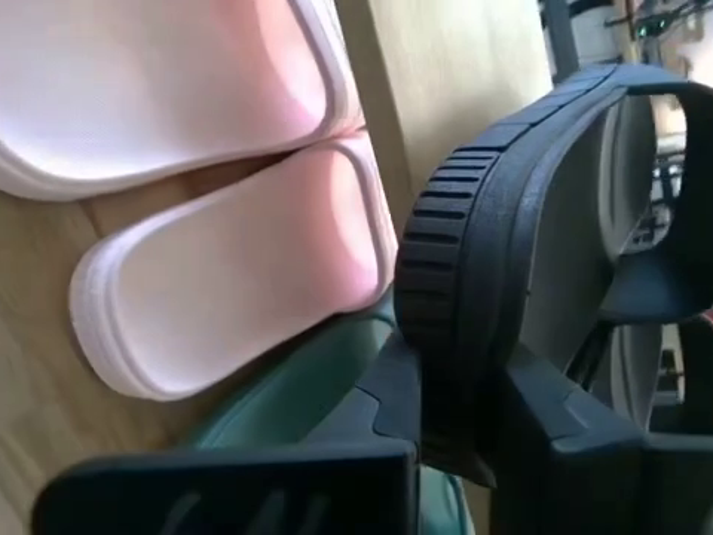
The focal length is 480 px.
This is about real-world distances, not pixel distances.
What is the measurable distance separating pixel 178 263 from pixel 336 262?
0.310 ft

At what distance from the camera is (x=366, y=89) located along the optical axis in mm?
138

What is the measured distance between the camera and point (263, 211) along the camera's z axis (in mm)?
252

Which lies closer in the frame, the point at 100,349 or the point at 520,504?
the point at 520,504

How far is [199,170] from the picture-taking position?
0.255 meters

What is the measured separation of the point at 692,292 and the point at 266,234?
197 millimetres

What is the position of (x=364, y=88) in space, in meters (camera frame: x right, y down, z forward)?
(0.003, -0.051, 0.138)

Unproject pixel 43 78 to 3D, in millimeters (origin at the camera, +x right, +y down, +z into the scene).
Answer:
(-111, -68, 184)

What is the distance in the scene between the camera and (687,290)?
182 mm

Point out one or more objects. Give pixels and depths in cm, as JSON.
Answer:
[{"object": "pink slides", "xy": [225, 268], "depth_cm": 23.2}]

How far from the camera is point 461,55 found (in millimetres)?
178

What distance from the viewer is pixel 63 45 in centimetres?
19.1

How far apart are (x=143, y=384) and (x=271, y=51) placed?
0.186 metres

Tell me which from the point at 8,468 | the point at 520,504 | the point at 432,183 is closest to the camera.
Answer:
the point at 520,504

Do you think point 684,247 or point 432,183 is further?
point 684,247

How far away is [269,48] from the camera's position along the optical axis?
27.2 centimetres

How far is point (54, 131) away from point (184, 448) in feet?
0.457

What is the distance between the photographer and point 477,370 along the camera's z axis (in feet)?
0.279
